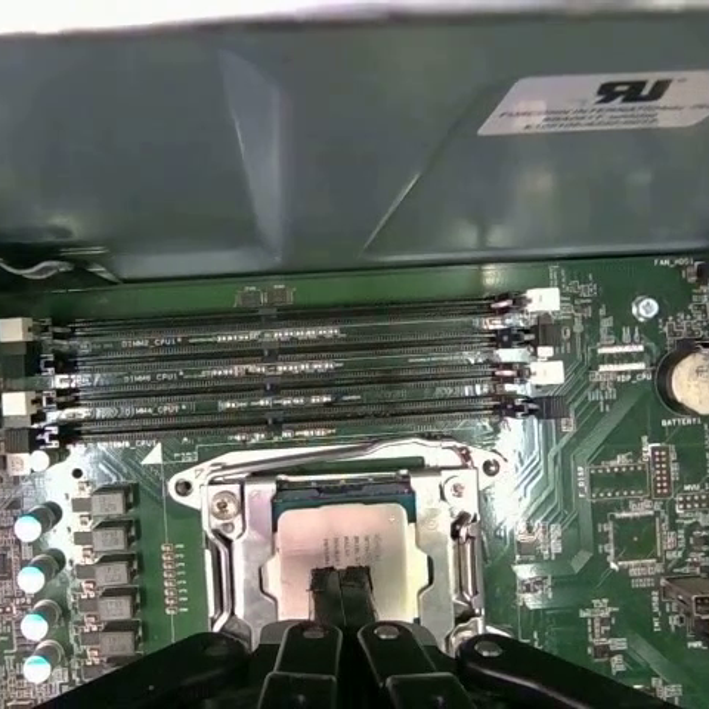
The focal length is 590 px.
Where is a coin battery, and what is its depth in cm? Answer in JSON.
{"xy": [697, 378], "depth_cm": 17.9}
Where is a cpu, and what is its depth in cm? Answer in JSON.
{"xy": [343, 539], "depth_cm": 17.3}
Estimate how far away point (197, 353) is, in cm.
17.8
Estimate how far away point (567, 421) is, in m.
0.184
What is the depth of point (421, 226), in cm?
13.5
